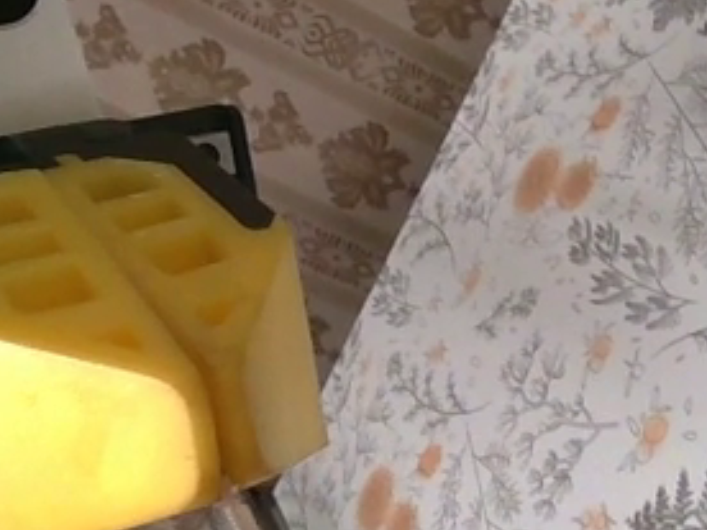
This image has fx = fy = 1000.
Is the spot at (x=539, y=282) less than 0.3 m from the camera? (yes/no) No
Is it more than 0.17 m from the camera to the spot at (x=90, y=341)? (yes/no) No
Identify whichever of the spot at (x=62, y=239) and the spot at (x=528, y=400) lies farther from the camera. The spot at (x=528, y=400)
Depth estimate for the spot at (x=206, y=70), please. About 0.708 m
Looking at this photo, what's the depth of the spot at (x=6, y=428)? About 0.114 m
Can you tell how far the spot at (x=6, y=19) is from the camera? About 0.164 m
